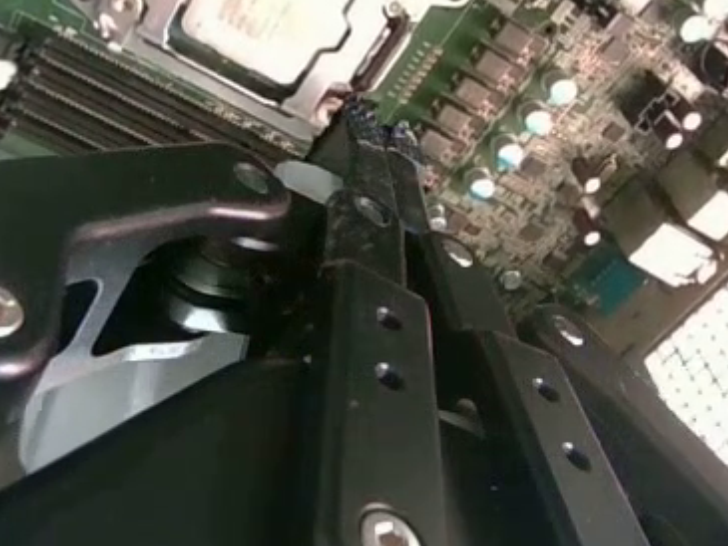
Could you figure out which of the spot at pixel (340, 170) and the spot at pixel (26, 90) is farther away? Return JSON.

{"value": "spot at pixel (26, 90)"}

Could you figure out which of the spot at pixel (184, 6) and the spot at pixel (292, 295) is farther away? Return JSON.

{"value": "spot at pixel (184, 6)"}

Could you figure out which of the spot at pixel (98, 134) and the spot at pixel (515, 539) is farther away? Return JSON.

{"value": "spot at pixel (98, 134)"}

